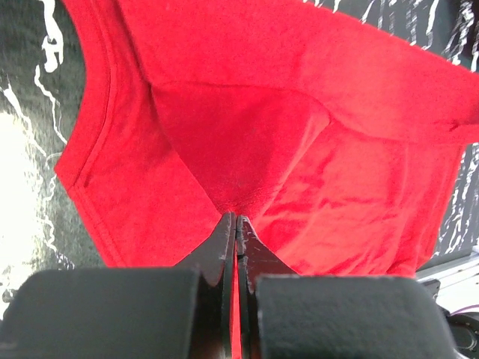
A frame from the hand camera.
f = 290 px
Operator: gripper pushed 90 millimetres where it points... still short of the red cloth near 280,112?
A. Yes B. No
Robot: A
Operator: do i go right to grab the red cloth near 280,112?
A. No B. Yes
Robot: B
